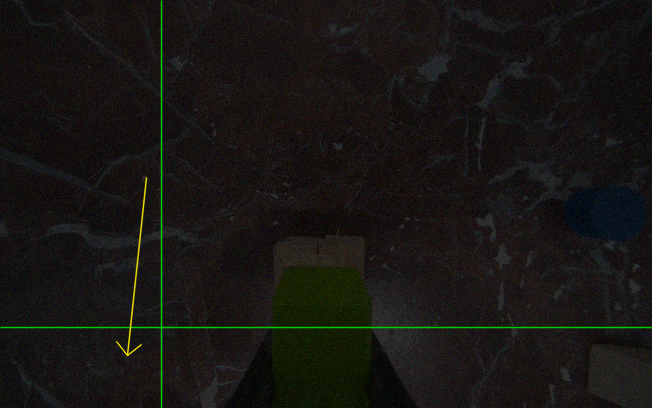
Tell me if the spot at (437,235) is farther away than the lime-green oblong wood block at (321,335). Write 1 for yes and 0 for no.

1

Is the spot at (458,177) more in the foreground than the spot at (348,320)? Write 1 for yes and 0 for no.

0

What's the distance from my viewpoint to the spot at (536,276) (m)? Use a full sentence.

Measured from the camera, the spot at (536,276) is 0.150 metres away.

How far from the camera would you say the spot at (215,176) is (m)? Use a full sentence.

From where the picture was taken, the spot at (215,176) is about 0.161 metres away.

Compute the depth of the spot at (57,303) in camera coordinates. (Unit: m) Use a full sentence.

In this image, the depth of the spot at (57,303) is roughly 0.170 metres.

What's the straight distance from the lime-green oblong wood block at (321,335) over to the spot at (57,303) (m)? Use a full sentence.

The distance separating the lime-green oblong wood block at (321,335) and the spot at (57,303) is roughly 0.222 metres.

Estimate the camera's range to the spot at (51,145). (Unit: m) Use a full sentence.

The spot at (51,145) has a depth from the camera of 0.167 metres.

